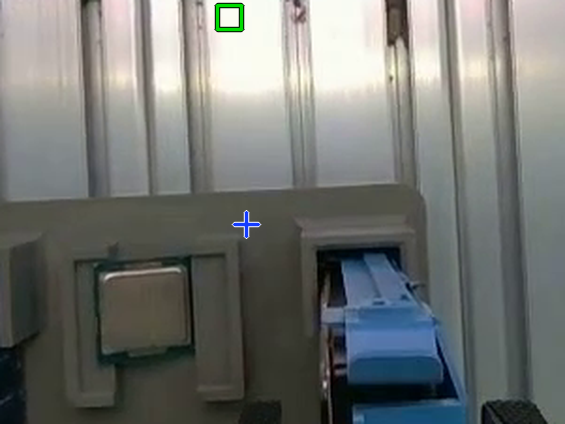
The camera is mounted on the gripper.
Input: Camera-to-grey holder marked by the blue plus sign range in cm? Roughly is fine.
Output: 29
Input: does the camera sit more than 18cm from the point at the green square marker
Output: yes
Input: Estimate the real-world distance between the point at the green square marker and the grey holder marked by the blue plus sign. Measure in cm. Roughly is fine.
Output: 8
